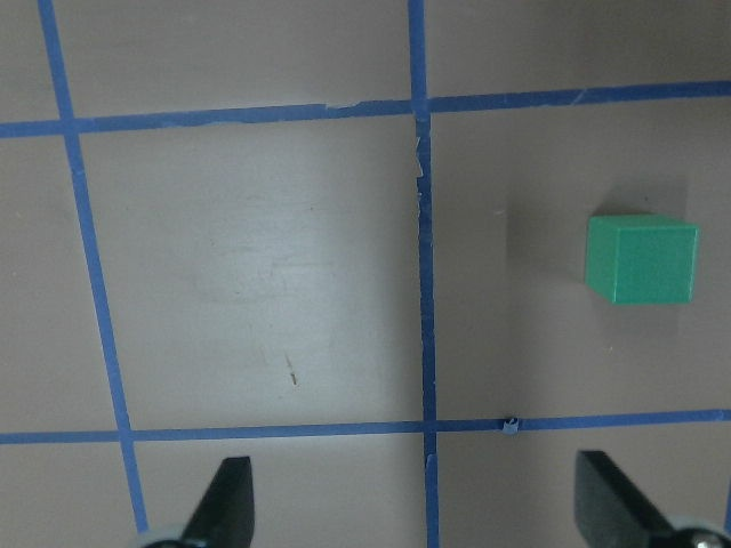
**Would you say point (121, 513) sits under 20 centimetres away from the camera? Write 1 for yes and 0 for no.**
0

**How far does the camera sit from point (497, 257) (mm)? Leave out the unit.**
376

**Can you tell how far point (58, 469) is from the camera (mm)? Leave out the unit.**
432

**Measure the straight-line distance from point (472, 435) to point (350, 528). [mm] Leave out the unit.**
131

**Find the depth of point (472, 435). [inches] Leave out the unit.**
16.3

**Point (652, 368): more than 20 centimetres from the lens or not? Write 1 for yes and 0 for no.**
1

